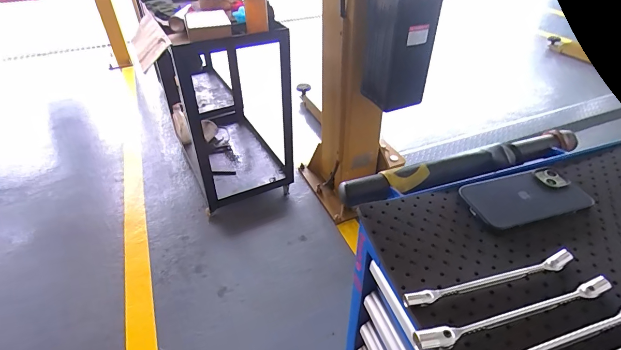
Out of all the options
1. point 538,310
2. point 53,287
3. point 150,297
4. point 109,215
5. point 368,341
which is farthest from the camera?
point 109,215

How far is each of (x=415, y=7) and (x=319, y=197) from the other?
1.112 m

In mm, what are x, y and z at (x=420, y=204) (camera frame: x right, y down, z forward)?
(135, 36, 434)

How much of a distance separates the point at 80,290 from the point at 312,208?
1134mm

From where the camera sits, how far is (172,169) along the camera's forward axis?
85.98 inches

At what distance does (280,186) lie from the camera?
189.1cm

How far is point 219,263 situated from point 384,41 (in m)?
1.130

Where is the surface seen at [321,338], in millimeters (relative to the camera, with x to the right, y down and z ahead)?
(42, 621, 1355)

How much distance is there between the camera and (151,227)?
1.814m

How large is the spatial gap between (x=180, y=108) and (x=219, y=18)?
0.887 metres

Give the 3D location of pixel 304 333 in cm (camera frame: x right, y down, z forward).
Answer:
(-2.3, 60.9, 137.3)

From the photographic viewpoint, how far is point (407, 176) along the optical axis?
1.741ft

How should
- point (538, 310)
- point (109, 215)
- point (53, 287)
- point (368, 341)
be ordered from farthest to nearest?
1. point (109, 215)
2. point (53, 287)
3. point (368, 341)
4. point (538, 310)

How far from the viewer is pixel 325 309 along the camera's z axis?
54.83 inches

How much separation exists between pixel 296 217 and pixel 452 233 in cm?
141.1

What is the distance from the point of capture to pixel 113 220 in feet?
5.868

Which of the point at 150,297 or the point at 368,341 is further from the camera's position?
the point at 150,297

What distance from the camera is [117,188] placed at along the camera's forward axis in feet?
6.725

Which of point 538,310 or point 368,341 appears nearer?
point 538,310

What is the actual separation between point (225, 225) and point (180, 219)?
250mm

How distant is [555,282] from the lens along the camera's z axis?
357mm

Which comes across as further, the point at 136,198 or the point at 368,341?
the point at 136,198

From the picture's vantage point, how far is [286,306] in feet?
4.673
